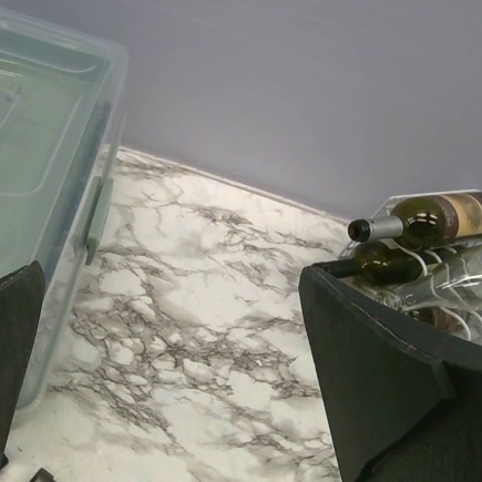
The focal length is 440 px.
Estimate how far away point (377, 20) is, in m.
0.541
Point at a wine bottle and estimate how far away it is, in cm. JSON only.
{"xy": [437, 221], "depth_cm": 55.8}
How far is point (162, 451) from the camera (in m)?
0.452
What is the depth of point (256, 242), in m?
0.681
